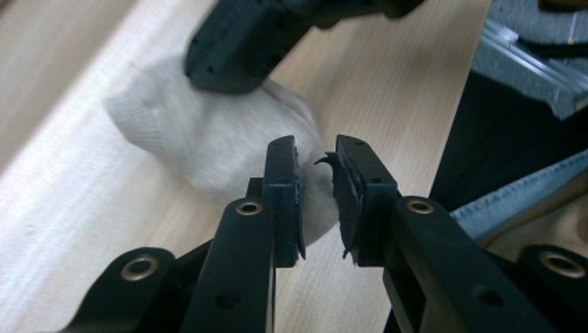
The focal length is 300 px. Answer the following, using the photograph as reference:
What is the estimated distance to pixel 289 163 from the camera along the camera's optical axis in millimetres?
87

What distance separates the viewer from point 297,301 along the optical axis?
0.432 feet

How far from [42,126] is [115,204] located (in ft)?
0.154

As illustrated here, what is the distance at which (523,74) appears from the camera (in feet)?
3.390

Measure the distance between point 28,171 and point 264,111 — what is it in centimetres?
10.3

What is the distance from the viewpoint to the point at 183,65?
4.15 inches

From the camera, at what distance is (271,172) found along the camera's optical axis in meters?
0.083

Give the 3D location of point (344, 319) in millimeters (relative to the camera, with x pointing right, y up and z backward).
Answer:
(22, -68, -133)

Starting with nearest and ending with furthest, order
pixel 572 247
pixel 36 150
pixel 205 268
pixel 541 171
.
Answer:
pixel 205 268, pixel 36 150, pixel 572 247, pixel 541 171

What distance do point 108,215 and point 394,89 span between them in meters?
0.152

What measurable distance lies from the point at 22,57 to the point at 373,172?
0.525 feet

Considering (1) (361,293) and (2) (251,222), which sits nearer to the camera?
(2) (251,222)

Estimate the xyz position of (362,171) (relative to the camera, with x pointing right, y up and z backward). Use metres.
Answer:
(0.019, -0.001, -0.084)

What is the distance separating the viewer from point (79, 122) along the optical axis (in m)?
0.132

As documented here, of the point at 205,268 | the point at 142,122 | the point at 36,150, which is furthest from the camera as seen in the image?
the point at 36,150

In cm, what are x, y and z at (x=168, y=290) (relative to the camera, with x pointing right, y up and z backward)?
(-2.4, -2.4, -5.8)

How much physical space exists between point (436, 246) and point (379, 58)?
132mm

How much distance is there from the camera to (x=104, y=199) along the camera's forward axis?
0.416 ft

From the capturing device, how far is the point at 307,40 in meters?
0.162

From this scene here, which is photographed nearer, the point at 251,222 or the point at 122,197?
the point at 251,222

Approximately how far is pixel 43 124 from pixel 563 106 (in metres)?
1.387

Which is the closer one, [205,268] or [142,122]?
[205,268]

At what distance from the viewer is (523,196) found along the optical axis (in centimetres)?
22.3
